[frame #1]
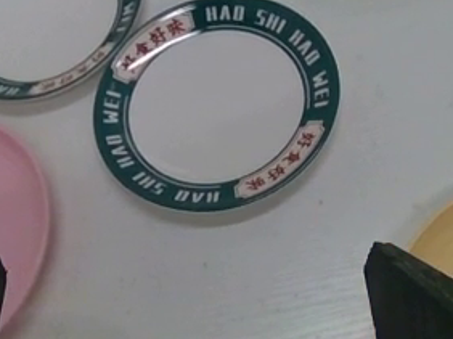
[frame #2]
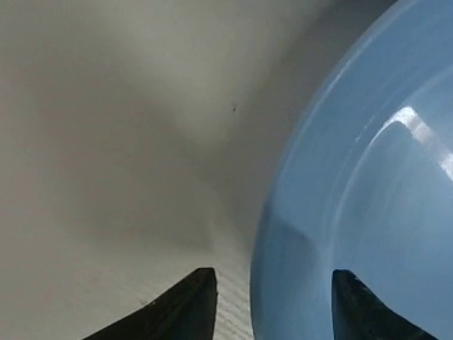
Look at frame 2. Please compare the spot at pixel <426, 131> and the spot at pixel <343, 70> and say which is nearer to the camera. The spot at pixel <343, 70>
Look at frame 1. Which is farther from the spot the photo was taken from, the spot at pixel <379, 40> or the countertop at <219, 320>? The spot at pixel <379, 40>
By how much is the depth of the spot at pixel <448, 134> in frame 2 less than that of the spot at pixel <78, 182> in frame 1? 318 mm
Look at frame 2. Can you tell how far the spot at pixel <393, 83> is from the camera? Roughly 135 mm
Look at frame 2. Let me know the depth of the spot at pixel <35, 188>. Roughly 155 mm
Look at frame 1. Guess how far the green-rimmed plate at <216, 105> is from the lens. Roughly 467 mm
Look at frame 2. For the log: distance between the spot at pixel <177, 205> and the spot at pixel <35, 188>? Roughly 41 mm
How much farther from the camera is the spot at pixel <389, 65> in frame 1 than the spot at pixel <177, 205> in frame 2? 301 mm
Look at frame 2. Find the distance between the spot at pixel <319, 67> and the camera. Roughly 148 mm
